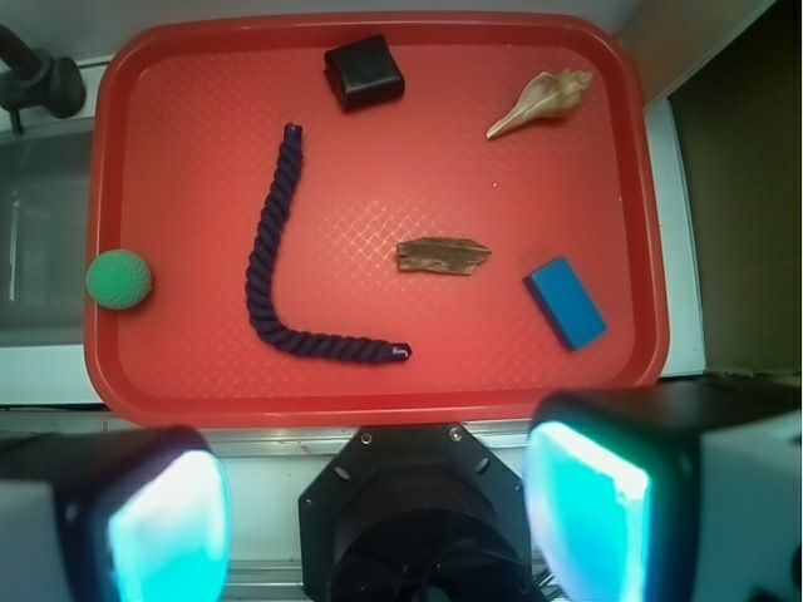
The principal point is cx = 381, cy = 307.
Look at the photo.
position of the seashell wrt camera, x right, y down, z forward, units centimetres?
(11.1, -14.2, 28.1)

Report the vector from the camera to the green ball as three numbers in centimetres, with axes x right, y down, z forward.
(-16.4, -1.7, 25.2)

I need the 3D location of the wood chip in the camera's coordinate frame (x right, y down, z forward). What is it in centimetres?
(4.0, -3.2, 27.0)

